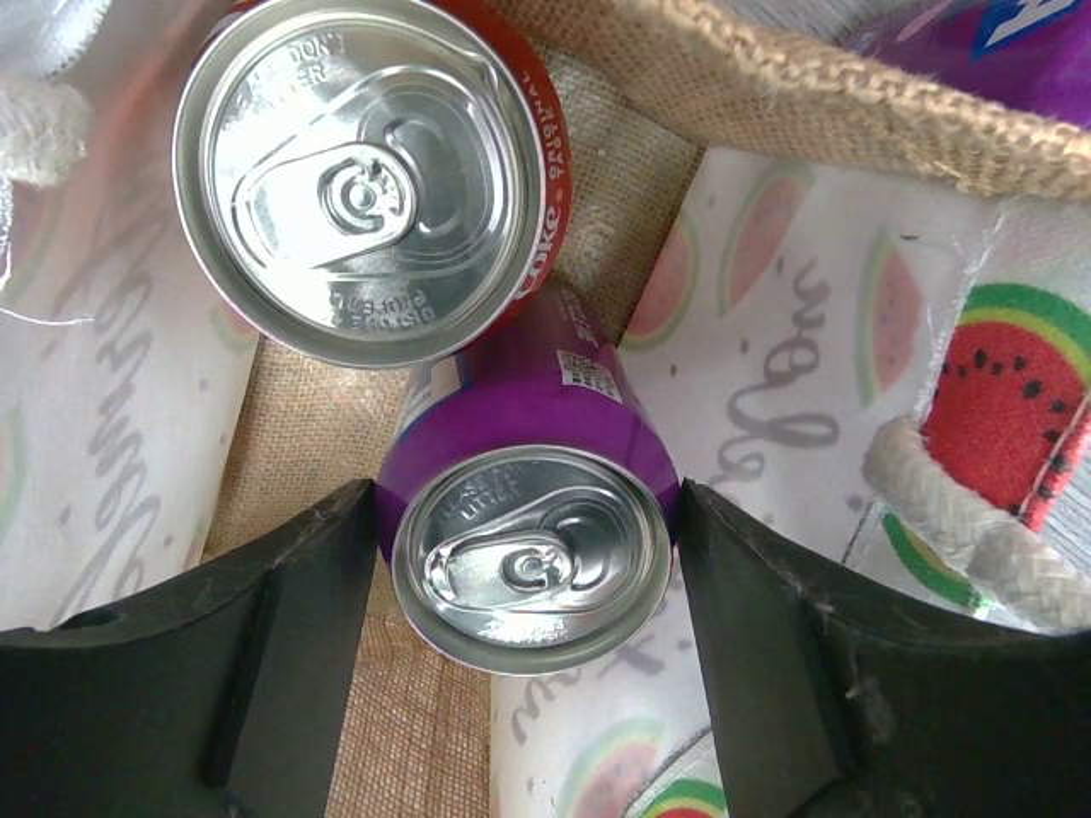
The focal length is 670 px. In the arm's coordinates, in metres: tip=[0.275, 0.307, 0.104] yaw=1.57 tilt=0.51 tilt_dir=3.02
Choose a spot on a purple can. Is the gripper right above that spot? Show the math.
Purple can: at (532, 554)
Spot straight below the gripper: (526, 496)
Gap right in the picture: about 0.000 m
Gap up in the picture: about 0.001 m
Picture right, in the arm's axes = (cos(yaw), sin(yaw)) = (cos(1.57), sin(1.57)) = (0.001, 1.000)
Picture up, in the arm's axes = (-sin(yaw), cos(yaw)) = (-1.000, 0.001)
Move = gap right * picture right + gap up * picture up = 0.000 * (0.001, 1.000) + 0.001 * (-1.000, 0.001) = (-0.001, 0.000) m
New position = tip + move = (0.275, 0.307) + (-0.001, 0.000) = (0.274, 0.307) m
Distance to move = sqrt((-0.001)^2 + 0.000^2) = 0.001 m
Lined up (within 0.02 m)? 0.001 < 0.02, so yes
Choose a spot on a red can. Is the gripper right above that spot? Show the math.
Red can: at (358, 179)
Spot straight below the gripper: (526, 496)
Gap right in the picture: about -0.027 m
Gap up in the picture: about 0.068 m
Picture right, in the arm's axes = (cos(yaw), sin(yaw)) = (cos(1.57), sin(1.57)) = (0.001, 1.000)
Picture up, in the arm's axes = (-sin(yaw), cos(yaw)) = (-1.000, 0.001)
Move = gap right * picture right + gap up * picture up = -0.027 * (0.001, 1.000) + 0.068 * (-1.000, 0.001) = (-0.068, -0.027) m
New position = tip + move = (0.275, 0.307) + (-0.068, -0.027) = (0.207, 0.280) m
Distance to move = sqrt((-0.068)^2 + (-0.027)^2) = 0.073 m
Lined up (within 0.02 m)? 0.073 >= 0.02, so no
